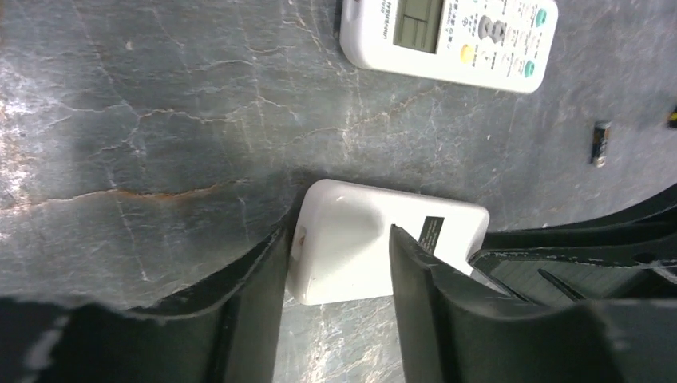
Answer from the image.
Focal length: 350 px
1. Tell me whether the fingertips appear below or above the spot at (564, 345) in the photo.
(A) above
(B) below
(A)
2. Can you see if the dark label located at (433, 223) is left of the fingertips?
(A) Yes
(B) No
(B)
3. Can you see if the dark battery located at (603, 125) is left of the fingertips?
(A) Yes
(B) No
(B)
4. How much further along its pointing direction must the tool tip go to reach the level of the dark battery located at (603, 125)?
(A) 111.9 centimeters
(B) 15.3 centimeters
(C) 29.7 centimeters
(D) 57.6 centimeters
(B)
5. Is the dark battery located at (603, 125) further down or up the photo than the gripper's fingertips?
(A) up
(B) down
(A)
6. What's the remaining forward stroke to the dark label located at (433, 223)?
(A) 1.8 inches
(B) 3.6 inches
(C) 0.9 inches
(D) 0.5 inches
(C)
